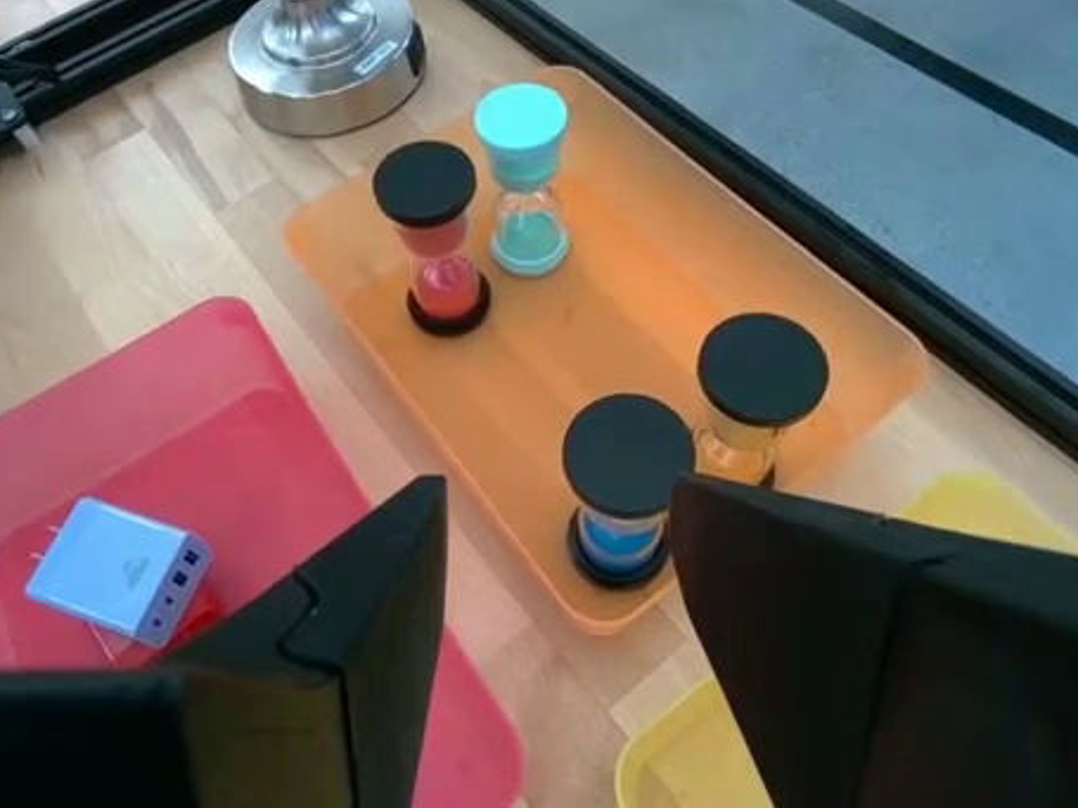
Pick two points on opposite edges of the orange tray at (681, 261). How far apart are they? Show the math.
Physical size ~ 20.6 cm
Opposite edges: (434, 440), (737, 201)
Apparent size = sqrt((737 - 434)**2 + (440 - 201)**2) = 386 px
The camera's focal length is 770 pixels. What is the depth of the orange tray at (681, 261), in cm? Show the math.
Depth = focal length * physical size / apparent size = 770 * 20.6 / 386 = 41.1 cm
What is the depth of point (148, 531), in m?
0.32
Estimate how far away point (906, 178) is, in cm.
149.9
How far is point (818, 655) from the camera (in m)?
0.07
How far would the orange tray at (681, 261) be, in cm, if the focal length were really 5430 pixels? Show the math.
Depth = focal length * physical size / apparent size = 5430 * 20.6 / 386 = 289.8 cm
